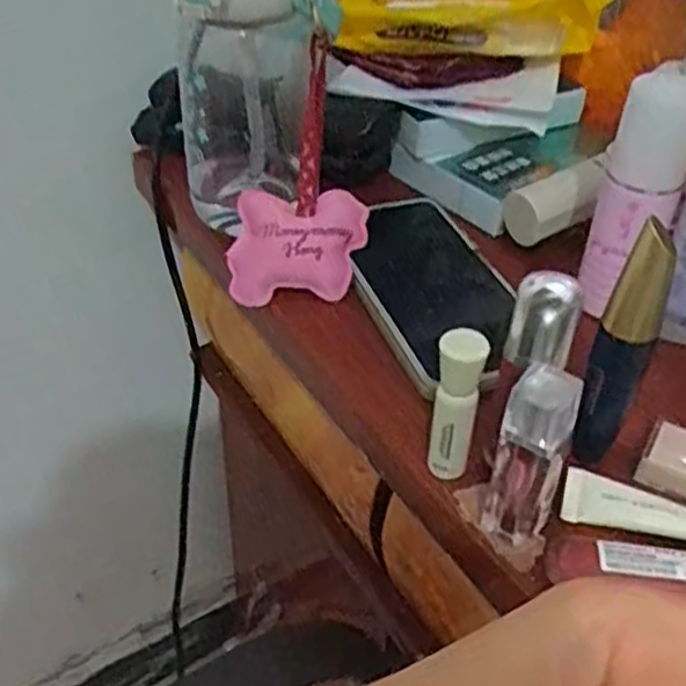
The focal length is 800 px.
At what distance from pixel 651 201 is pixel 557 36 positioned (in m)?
0.194

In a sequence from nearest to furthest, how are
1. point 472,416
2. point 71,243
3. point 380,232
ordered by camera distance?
point 472,416 → point 380,232 → point 71,243

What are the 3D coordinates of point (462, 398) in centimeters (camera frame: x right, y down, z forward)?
(4.9, 2.2, 32.4)

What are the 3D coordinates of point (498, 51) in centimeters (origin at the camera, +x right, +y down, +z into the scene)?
(10.5, -19.7, 54.4)

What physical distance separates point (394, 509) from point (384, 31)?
322 mm

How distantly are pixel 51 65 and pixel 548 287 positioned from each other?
31.3 centimetres

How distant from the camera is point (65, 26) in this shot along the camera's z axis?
397 millimetres

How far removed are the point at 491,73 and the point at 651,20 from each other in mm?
153

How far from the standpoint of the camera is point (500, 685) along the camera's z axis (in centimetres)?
15.7

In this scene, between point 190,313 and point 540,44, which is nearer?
point 540,44

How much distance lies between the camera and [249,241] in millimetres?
444

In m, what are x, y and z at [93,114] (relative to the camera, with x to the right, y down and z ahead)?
(-0.176, -0.161, 0.560)

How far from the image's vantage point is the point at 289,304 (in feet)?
1.465

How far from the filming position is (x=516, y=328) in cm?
31.0

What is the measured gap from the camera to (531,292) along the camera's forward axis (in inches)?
11.78

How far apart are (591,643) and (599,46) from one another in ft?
1.734

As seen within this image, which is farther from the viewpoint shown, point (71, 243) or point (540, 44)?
point (71, 243)

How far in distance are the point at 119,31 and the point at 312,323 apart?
0.198 metres

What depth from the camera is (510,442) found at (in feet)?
0.983

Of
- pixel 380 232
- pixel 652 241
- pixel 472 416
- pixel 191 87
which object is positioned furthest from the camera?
pixel 380 232

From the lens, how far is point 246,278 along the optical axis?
1.453 feet

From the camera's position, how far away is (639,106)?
1.245 feet

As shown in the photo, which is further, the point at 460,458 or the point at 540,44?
the point at 540,44
